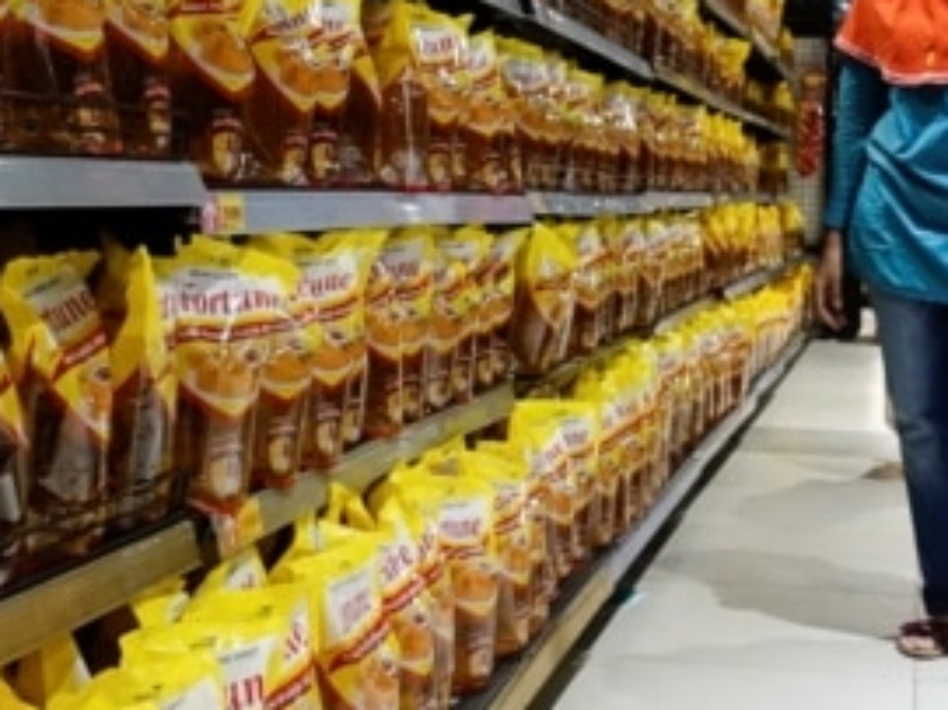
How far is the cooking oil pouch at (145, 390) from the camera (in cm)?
147.5
